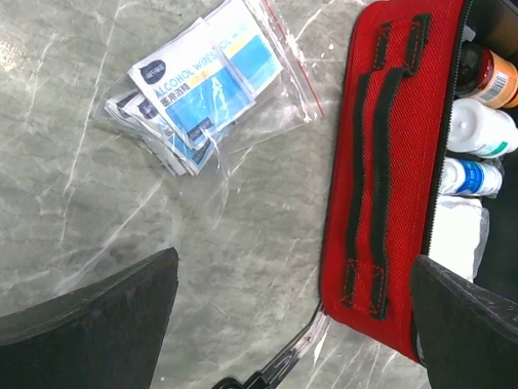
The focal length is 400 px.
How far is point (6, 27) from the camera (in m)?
0.166
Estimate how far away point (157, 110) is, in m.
0.197
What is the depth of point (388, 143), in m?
0.241
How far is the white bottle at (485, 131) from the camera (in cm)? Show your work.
Physical size ≈ 4.3 cm
Edge pixels: (480, 156), (490, 107)
Apparent size = √((490 − 480)² + (156 − 107)²) = 50 px
Distance from the camera = focal length × physical size ÷ apparent size = 400 × 4.3 ÷ 50 = 34.4 cm
